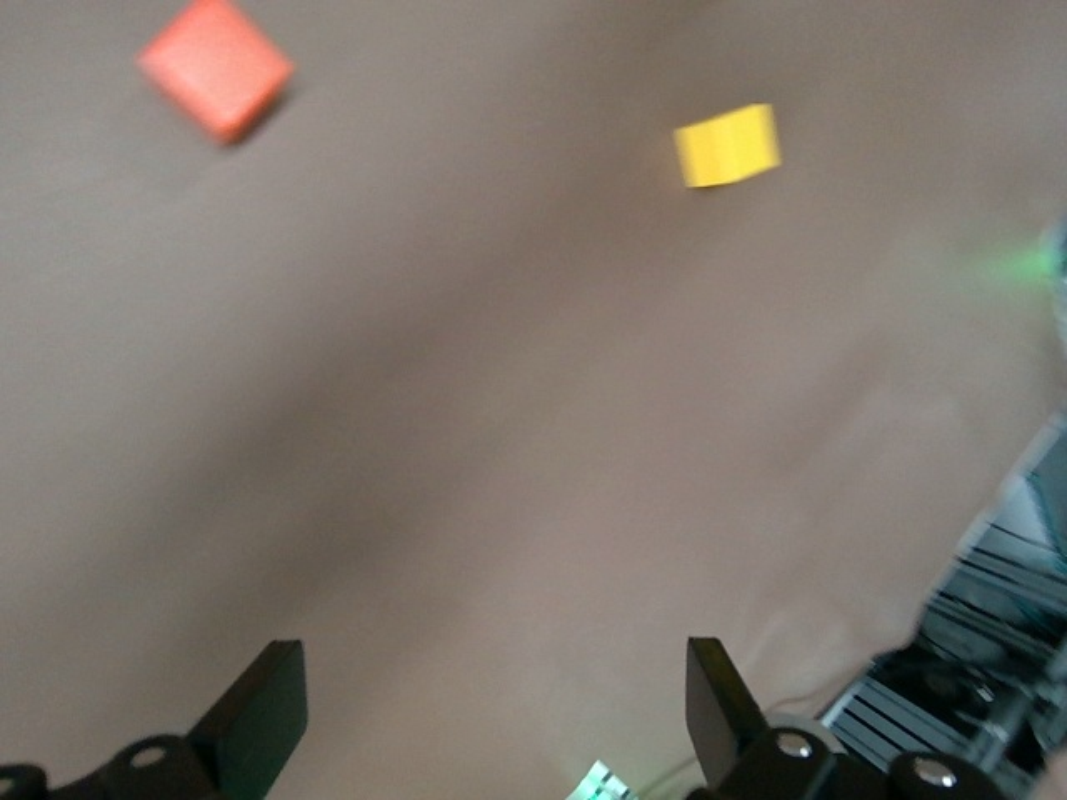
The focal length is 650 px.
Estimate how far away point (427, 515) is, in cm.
49.3
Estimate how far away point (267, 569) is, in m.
0.45
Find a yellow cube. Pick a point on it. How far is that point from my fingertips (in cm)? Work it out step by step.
Where the fingertips would meet: pixel (498, 651), depth ≈ 16.4 cm
Yellow cube: pixel (729, 145), depth ≈ 50.1 cm
Ahead = object depth - fingertip depth = 50.1 - 16.4 = 33.7 cm
Right of the fingertips ≈ 15.9 cm
Down from the fingertips ≈ -26.6 cm
Total distance = sqrt(ahead^2 + right^2 + down^2) = sqrt(33.7^2 + 15.9^2 + (-26.6)^2) = 45.8 cm
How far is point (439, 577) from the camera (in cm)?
50.8
